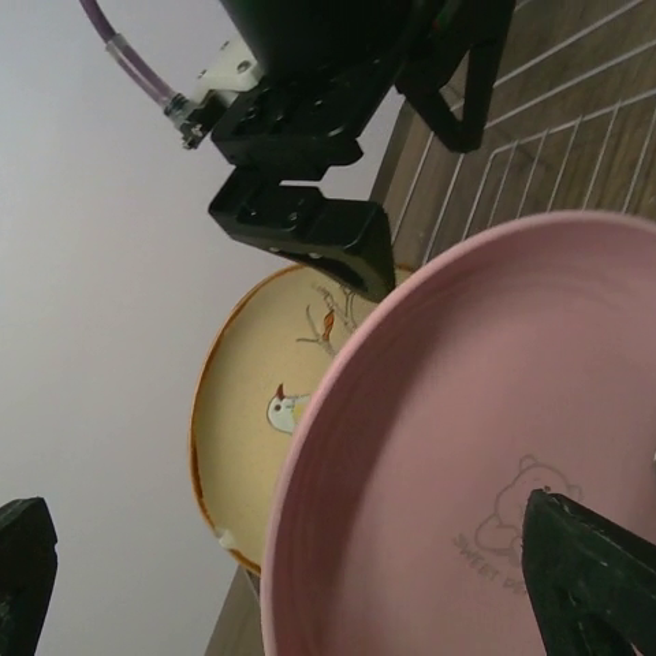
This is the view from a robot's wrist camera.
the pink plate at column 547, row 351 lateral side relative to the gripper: right
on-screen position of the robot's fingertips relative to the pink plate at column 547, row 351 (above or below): below
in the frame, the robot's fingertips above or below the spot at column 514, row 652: above
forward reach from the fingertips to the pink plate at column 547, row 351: 9.0 centimetres
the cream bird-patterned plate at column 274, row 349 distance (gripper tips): 21.8 centimetres
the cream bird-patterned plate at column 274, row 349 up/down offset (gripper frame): down 6.8 centimetres
